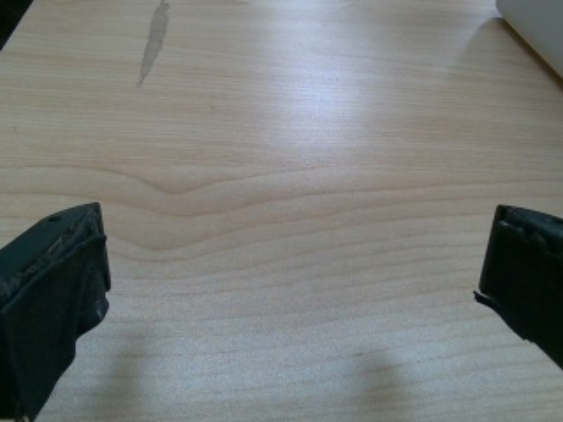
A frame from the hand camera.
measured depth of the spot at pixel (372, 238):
142 mm
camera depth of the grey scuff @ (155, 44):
202 mm
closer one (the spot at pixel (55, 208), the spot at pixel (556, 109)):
the spot at pixel (55, 208)
